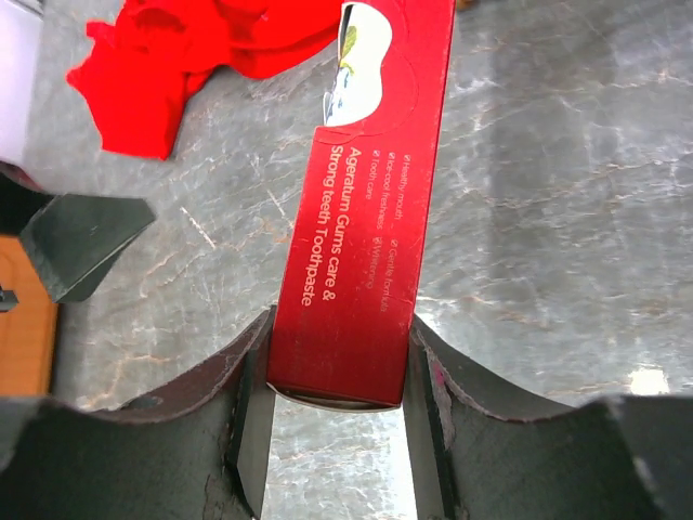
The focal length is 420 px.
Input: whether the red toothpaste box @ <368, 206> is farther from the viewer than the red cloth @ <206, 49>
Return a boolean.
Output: False
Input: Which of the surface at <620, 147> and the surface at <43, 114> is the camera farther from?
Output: surface at <43, 114>
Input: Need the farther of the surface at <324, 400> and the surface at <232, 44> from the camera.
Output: surface at <232, 44>
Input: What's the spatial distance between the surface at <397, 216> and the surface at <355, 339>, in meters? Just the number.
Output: 0.039
